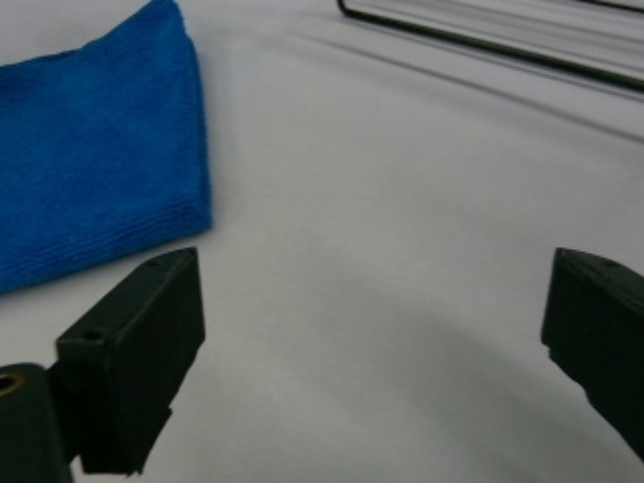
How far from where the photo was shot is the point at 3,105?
241 millimetres

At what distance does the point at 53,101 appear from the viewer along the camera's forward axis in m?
0.234

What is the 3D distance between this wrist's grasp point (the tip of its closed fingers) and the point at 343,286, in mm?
45

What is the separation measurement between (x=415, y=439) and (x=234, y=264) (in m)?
0.090

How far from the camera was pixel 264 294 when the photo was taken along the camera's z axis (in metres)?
0.160

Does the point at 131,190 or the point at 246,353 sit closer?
the point at 246,353

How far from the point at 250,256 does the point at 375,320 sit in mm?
56

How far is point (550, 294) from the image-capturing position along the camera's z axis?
0.091 meters

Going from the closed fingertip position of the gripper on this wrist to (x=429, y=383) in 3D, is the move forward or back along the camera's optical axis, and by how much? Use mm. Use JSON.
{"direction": "forward", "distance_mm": 19}

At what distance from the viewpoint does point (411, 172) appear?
177mm

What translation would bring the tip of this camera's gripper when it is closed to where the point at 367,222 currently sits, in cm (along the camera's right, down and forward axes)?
(0.6, -1.4, 5.6)

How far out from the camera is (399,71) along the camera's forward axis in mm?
212

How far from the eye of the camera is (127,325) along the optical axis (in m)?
0.068

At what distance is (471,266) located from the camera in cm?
14.9

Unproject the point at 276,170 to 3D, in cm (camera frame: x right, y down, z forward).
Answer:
(-2.0, -3.1, 19.3)

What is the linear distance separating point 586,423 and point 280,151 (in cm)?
15.2

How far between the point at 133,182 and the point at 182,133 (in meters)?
0.030

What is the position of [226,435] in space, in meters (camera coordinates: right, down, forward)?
(-0.030, 0.060, 0.136)

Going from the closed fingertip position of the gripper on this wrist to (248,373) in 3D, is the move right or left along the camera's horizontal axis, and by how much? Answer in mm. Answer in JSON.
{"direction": "left", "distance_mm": 36}

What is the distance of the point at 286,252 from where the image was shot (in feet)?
0.553

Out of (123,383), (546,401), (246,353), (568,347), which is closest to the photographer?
(123,383)

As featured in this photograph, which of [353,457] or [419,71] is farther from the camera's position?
[419,71]

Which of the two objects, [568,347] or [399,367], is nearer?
[568,347]

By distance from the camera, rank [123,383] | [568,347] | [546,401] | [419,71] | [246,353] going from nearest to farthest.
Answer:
[123,383], [568,347], [546,401], [246,353], [419,71]

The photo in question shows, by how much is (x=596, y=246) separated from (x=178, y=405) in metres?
0.149

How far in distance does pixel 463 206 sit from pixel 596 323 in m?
0.089

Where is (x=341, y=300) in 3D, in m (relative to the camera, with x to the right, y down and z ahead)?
(0.007, 0.021, 0.152)
